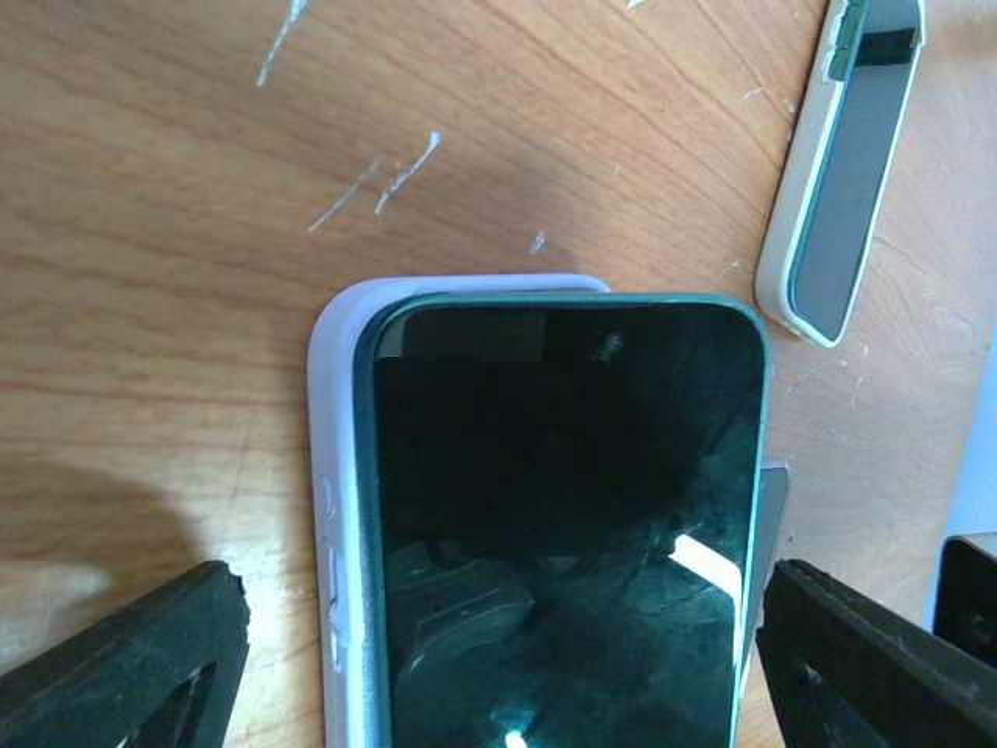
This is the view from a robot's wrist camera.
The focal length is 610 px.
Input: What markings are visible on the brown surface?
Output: The brown surface shows a streaked wood grain with several pale scratches.
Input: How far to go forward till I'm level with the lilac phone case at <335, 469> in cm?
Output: 1.0
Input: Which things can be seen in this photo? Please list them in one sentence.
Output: The photo shows several phones or phone-like devices, a lilac case, a wooden table and two dark gripper fingers.
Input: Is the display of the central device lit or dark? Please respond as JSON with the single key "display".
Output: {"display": "dark"}
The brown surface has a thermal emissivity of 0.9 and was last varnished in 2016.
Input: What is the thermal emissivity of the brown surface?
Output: The thermal emissivity of the brown surface is 0.9.
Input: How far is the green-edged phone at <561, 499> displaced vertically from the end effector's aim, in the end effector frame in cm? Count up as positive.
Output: +1.0
